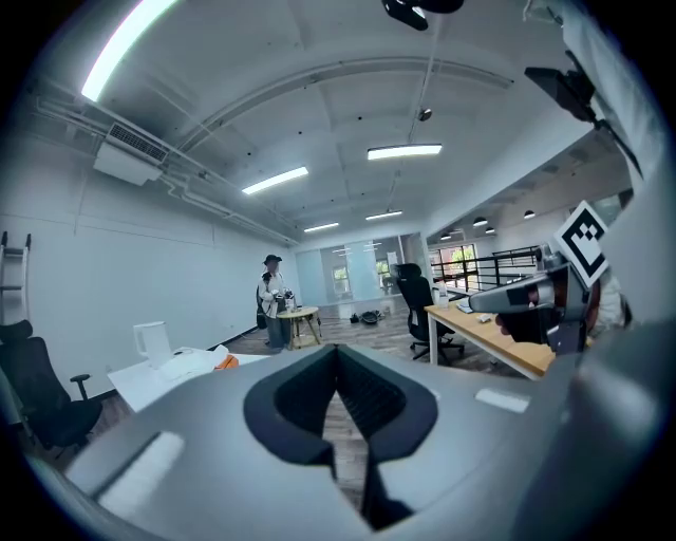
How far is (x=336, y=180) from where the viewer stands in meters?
3.636

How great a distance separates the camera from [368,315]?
3.364m

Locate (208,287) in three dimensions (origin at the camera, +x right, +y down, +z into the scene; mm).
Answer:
(-2353, 315, 2502)

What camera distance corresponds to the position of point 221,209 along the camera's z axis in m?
2.432

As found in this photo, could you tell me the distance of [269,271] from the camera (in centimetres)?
223.8

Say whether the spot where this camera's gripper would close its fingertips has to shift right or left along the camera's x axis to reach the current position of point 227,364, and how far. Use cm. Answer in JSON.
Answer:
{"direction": "left", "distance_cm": 45.8}

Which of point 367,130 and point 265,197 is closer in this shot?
point 367,130

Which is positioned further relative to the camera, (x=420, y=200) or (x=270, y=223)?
(x=420, y=200)

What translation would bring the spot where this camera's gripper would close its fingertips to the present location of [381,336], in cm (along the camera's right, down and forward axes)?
(72.7, 99.5, 228.5)

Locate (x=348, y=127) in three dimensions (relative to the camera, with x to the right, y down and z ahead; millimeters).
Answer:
(202, -2360, 2098)

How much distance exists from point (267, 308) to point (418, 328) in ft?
6.196

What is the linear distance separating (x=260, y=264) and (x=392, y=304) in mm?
3885

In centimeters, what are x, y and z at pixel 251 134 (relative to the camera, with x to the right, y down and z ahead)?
(-129.6, -211.4, 185.9)

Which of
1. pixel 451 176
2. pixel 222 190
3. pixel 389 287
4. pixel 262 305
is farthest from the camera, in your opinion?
pixel 389 287

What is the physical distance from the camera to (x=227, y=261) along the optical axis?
3.055 metres

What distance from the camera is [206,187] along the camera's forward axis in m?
2.295

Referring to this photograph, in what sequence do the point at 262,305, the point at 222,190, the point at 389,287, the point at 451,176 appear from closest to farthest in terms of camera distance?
the point at 262,305 < the point at 222,190 < the point at 451,176 < the point at 389,287

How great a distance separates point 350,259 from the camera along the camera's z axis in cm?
534.5

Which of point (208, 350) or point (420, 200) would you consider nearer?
point (208, 350)

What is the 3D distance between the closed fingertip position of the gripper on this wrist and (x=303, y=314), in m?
1.913

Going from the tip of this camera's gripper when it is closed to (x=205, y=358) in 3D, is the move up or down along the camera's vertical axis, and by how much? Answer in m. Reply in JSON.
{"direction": "down", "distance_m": 0.431}

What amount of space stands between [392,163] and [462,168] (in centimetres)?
182.7

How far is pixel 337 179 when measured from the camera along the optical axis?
359.5 cm

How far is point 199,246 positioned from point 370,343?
336.3cm

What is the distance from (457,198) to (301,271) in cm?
526.6

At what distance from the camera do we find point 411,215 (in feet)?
17.035

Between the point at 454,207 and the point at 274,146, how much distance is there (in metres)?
4.379
